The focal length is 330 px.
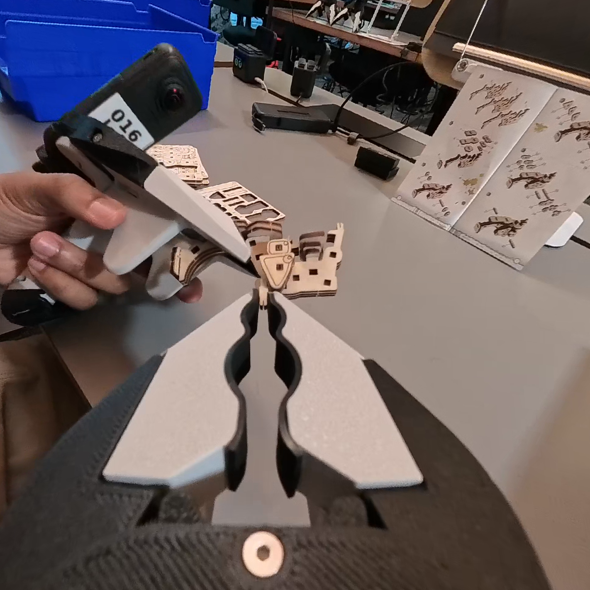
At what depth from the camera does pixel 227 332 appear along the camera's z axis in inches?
4.04

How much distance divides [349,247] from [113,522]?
338 mm

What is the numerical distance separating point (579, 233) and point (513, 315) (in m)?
0.28

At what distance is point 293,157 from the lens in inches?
20.28

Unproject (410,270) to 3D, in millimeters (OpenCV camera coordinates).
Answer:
(114, -22, 357)

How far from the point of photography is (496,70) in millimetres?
418

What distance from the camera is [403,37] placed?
1.93 m

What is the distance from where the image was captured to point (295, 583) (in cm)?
4.3

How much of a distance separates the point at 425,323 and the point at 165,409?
0.27 meters

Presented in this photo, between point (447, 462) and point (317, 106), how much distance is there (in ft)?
2.60

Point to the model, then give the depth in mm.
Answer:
[317,265], 160 mm

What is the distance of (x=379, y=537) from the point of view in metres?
0.05

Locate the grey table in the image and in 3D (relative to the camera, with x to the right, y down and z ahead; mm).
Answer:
[427, 334], at (108, 36, 290)

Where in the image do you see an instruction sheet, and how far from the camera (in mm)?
[513,166], 408 mm

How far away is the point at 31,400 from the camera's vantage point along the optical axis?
0.846 ft

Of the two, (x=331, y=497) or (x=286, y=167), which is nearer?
(x=331, y=497)

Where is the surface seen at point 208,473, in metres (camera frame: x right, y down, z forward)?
(-0.018, 0.036, 0.063)

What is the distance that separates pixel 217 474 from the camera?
0.07 m
